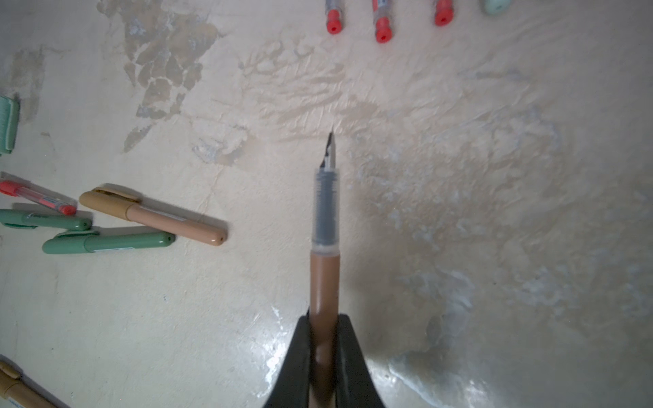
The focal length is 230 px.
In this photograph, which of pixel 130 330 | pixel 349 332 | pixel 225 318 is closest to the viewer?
pixel 349 332

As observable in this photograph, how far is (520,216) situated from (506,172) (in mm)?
18

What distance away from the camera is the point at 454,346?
10.3 centimetres

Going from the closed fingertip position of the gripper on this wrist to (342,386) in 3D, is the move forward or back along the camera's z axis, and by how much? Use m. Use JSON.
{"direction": "back", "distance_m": 0.030}

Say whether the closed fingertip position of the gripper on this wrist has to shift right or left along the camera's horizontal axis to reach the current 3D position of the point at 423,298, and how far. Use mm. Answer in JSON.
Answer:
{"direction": "right", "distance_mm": 49}

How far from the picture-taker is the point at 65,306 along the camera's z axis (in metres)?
0.198

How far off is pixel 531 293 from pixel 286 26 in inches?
7.20

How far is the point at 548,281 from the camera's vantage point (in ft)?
0.308

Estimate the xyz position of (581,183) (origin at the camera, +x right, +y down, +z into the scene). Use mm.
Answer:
(104, -7, 93)

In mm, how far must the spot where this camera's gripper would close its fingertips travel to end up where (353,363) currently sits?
28

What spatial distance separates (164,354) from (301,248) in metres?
0.124

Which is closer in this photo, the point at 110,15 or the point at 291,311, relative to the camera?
the point at 291,311

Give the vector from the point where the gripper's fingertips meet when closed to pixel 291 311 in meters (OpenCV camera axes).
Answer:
(-0.016, 0.008, 0.035)

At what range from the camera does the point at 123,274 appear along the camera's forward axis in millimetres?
177

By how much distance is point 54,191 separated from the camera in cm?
21.5

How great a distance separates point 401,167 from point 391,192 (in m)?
0.013

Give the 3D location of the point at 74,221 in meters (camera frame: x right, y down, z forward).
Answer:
(-0.204, 0.016, 0.188)

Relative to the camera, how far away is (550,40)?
0.325ft

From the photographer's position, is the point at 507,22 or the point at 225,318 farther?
the point at 225,318

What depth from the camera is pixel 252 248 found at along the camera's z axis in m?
0.141

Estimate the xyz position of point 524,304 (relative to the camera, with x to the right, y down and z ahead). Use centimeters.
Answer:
(8.4, 4.0, 9.6)

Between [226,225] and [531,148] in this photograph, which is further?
[226,225]

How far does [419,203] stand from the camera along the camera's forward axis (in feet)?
0.367

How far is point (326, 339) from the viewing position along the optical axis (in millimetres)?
84

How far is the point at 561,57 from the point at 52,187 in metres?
0.379

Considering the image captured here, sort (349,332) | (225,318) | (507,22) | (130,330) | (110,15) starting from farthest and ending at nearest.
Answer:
1. (110,15)
2. (130,330)
3. (225,318)
4. (507,22)
5. (349,332)

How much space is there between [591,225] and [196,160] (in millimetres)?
209
